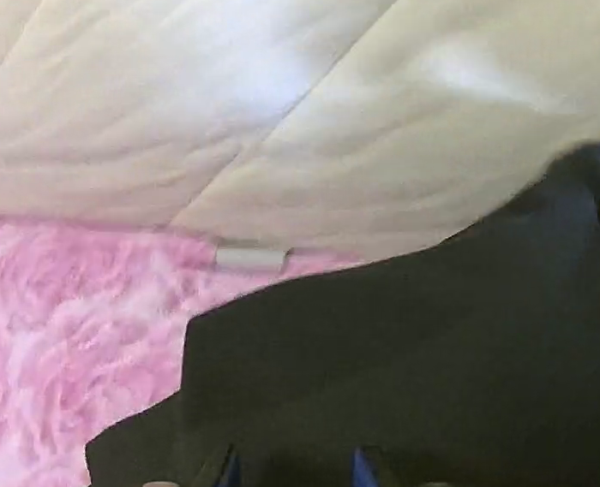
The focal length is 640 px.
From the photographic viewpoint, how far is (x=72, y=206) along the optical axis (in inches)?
17.73

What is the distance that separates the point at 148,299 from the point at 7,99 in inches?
6.63

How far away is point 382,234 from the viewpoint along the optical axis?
1.236 feet

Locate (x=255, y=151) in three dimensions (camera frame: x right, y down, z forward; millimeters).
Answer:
(-25, -53, 369)

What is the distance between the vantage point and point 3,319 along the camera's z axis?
0.43 m

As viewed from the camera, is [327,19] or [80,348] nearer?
[327,19]

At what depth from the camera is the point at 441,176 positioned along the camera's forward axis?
1.123 ft

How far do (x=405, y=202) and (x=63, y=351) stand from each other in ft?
0.78

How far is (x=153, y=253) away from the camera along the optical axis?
1.439 ft

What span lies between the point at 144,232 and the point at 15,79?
0.463 ft

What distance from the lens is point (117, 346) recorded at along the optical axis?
399 millimetres

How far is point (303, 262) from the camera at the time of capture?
413 millimetres

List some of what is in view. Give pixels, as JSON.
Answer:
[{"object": "dark navy cloth garment", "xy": [525, 358]}]

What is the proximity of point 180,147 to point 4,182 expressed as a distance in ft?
0.55

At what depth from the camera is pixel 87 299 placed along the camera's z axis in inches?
16.75

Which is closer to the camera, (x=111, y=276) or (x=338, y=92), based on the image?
(x=338, y=92)

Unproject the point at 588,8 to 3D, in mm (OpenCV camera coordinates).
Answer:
(136, -116, 275)
